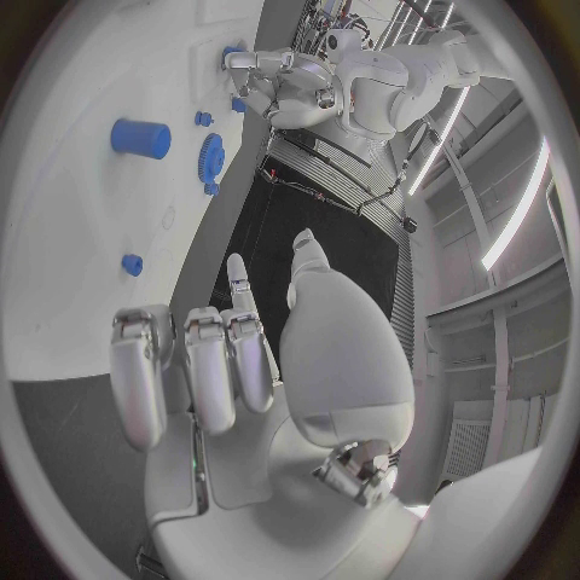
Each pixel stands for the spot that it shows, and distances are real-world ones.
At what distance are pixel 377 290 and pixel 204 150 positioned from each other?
1.304 metres

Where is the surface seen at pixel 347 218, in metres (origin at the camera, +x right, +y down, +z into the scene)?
(0.462, -0.430, 1.107)

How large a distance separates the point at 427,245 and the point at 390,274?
1389mm

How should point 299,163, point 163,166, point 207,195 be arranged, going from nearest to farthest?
point 163,166 → point 207,195 → point 299,163

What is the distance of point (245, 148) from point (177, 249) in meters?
0.316

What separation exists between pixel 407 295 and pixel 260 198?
1.607 m

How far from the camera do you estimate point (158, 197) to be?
12.4cm

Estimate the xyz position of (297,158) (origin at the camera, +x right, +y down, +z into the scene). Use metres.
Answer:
(0.100, -0.814, 1.097)

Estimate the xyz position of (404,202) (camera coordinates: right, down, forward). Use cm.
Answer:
(175.6, -104.2, 188.3)

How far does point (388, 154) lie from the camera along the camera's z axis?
7.184 ft

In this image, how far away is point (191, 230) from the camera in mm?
226

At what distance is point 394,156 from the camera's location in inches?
87.85

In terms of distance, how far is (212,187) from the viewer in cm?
22.4

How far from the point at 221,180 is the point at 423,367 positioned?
2.226 metres

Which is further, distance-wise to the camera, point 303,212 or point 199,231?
point 303,212

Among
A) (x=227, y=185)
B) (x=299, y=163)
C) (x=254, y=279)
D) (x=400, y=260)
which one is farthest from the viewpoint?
(x=400, y=260)

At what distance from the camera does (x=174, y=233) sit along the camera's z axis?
0.588 feet

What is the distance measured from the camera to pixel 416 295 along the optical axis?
1526 millimetres

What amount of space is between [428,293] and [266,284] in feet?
6.822

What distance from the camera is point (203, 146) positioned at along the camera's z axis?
16.8cm

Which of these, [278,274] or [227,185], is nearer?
[227,185]

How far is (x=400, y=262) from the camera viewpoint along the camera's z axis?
1.447m

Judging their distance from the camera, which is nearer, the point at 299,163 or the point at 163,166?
the point at 163,166
